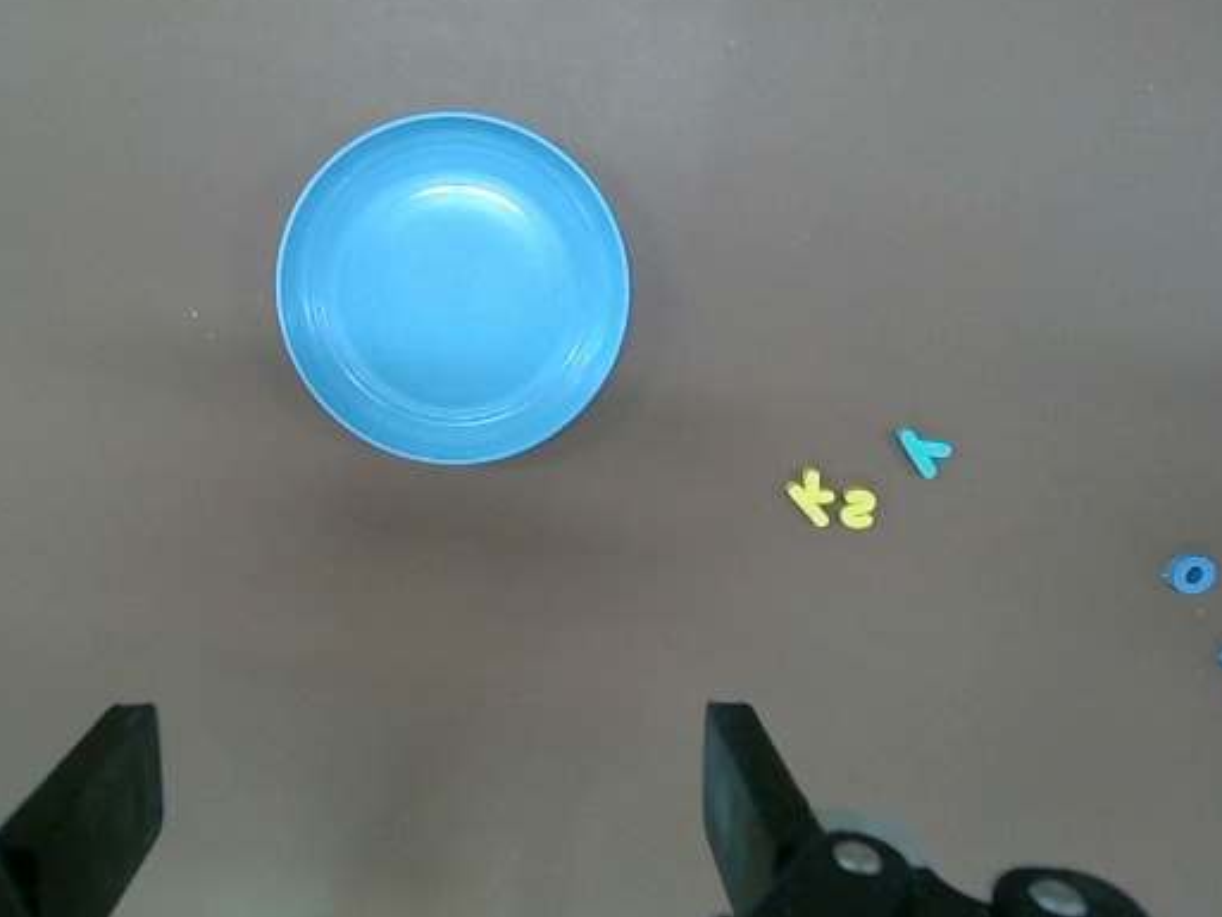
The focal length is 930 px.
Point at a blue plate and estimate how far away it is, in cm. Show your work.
Location: (453, 291)
Edges: (327, 163), (580, 415)
Span in the image = √((580 - 327)² + (415 - 163)²) = 357 px
Physical span ≈ 19.9 cm
Depth = focal length · physical span / span in the image = 930 · 19.9 / 357 = 51.8 cm
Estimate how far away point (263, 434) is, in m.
0.560
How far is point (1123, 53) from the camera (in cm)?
50.8
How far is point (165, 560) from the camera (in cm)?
57.7
